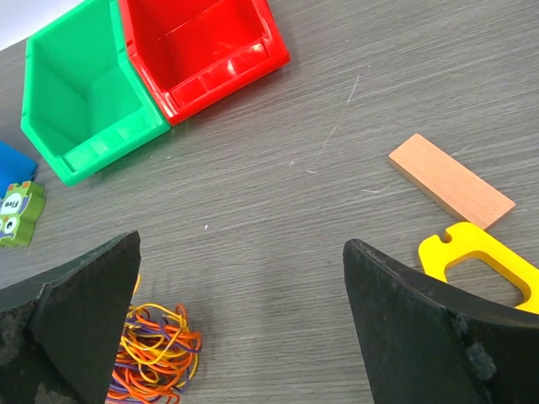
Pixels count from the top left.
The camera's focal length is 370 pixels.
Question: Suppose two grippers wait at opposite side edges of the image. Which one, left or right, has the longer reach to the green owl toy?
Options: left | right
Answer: right

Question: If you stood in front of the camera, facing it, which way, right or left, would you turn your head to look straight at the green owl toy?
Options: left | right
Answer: right

